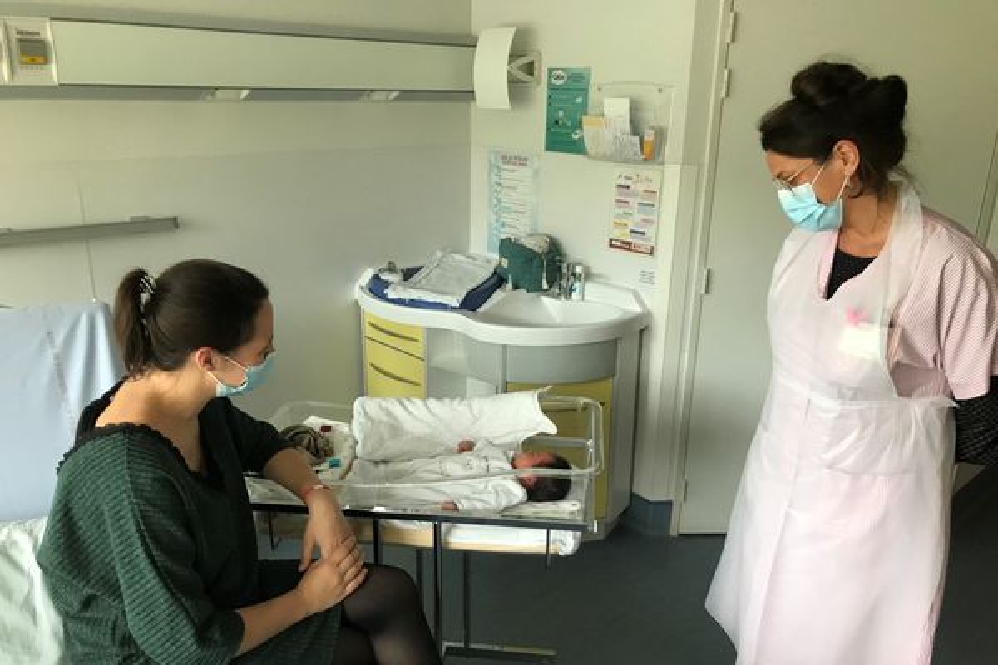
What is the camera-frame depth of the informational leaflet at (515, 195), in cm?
303.7
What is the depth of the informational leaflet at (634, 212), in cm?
264.8
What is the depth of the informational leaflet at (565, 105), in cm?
275.2
